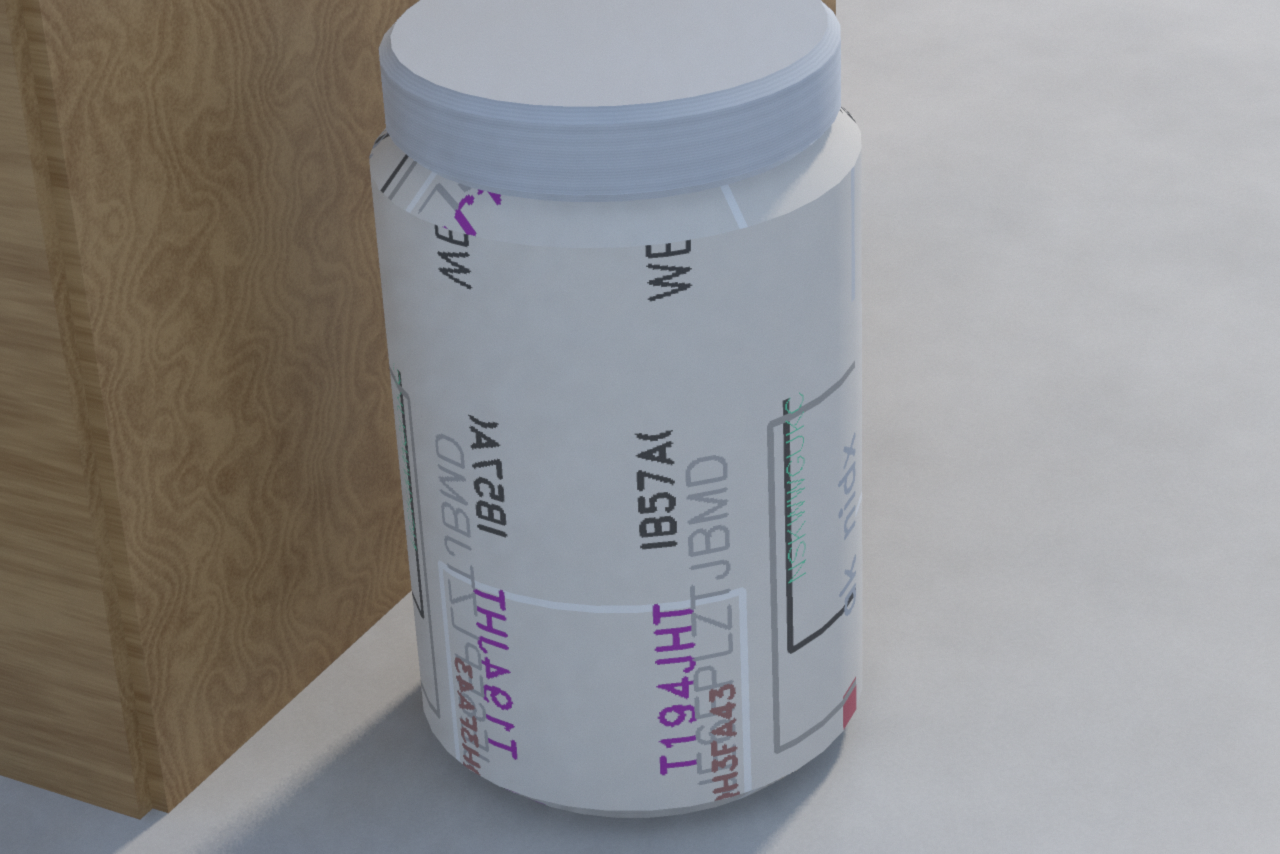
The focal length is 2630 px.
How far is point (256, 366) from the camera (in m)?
0.444
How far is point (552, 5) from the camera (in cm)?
41.6
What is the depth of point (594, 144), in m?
0.379
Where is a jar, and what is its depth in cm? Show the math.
Location: (626, 389)
Opposite edges: (394, 409), (861, 408)
Apparent span = √((861 - 394)² + (409 - 408)²) = 467 px
Real span ≈ 7.5 cm
Distance = focal length × real span / apparent span = 2630 × 7.5 / 467 = 42.2 cm
